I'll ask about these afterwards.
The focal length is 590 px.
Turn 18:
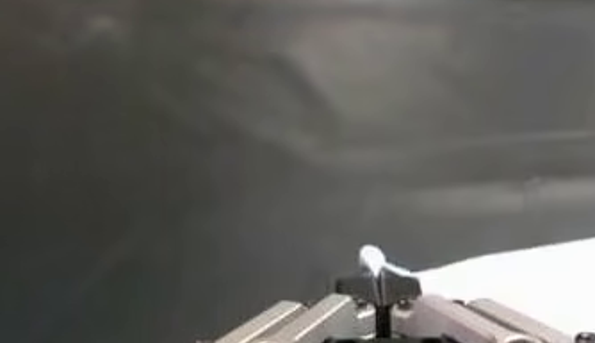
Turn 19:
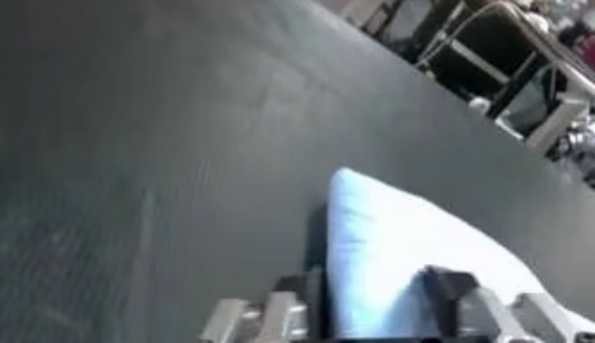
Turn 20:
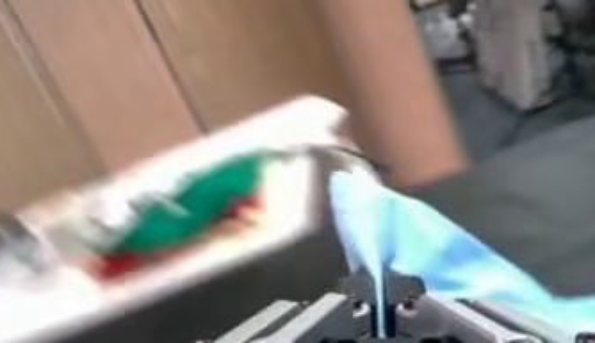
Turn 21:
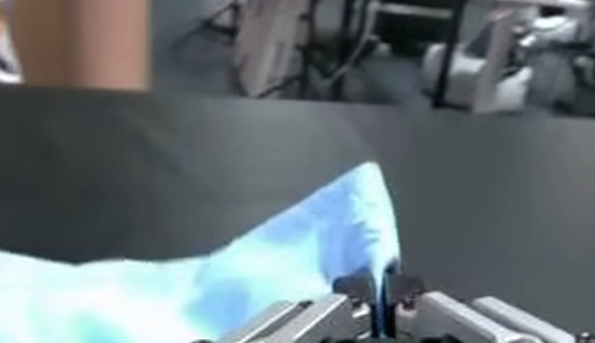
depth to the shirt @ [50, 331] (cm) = 26.1
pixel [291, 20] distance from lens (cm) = 252.9
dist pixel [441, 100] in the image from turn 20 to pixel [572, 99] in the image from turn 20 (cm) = 125.8
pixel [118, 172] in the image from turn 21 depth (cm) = 45.1
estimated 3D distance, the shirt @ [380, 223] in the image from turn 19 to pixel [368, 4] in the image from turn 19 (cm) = 233.3
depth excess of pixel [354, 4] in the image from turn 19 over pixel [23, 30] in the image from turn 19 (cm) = 223.0
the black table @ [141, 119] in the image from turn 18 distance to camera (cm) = 31.8
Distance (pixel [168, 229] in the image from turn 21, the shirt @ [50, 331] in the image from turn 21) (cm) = 14.1
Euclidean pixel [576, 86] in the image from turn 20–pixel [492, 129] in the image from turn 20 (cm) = 42.8
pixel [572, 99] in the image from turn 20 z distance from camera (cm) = 245.0
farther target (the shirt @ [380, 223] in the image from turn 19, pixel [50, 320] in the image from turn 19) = shirt @ [380, 223] in the image from turn 19
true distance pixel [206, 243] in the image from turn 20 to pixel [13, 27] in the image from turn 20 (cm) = 152.1
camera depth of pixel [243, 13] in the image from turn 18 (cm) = 39.2
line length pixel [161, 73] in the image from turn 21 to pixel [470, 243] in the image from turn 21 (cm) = 277.7
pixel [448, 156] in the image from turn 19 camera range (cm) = 43.7
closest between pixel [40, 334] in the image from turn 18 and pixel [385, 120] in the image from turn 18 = pixel [40, 334] in the image from turn 18
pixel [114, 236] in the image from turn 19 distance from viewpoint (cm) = 20.3
